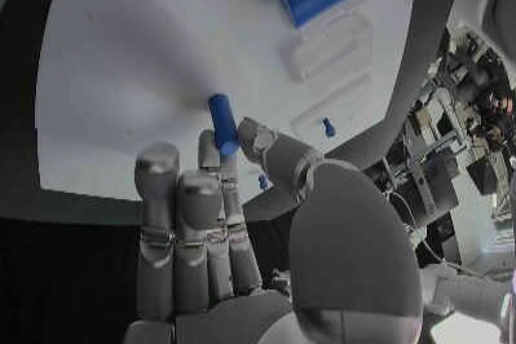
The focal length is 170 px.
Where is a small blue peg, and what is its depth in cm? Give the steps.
Position in the image: (223, 123)
Opposite edges: (219, 95), (229, 155)
Size in pixels = sqrt((229 - 219)^2 + (155 - 95)^2) = 61 px
True size: about 4.1 cm
Depth = focal length * true size / size in pixels = 170 * 4.1 / 61 = 11.4 cm
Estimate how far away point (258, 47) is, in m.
0.111
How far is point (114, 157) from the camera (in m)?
0.134
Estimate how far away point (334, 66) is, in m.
0.146
